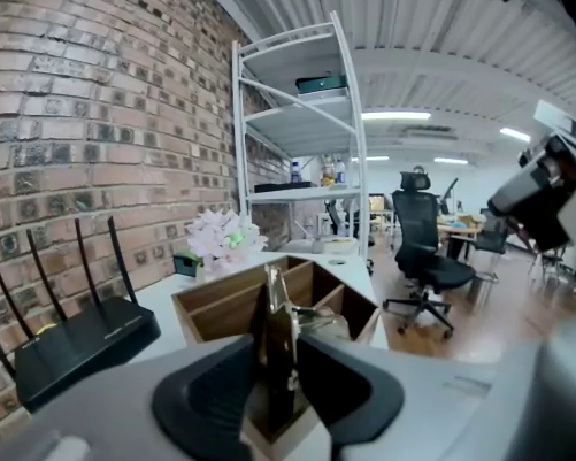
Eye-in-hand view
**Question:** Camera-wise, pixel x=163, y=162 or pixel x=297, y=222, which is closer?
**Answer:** pixel x=163, y=162

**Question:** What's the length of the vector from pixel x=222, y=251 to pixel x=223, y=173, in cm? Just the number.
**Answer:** 59.4

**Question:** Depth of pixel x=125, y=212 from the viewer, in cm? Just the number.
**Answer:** 35.4

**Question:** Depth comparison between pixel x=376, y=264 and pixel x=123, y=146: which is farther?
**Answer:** pixel x=376, y=264

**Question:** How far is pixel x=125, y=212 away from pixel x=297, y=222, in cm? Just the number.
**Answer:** 169.3

